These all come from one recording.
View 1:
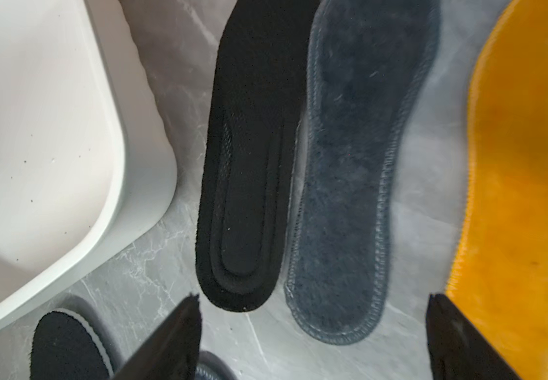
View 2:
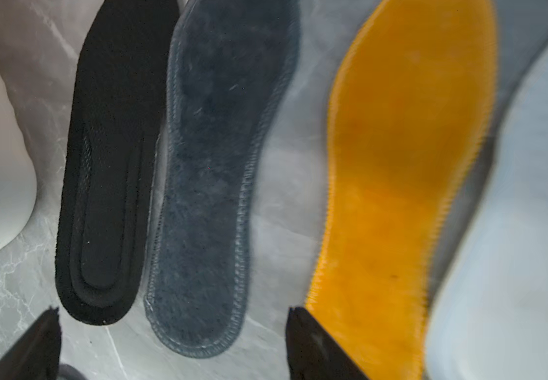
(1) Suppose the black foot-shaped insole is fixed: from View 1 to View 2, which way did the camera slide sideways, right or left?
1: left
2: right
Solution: 2
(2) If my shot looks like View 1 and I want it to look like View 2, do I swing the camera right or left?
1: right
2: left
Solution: 1
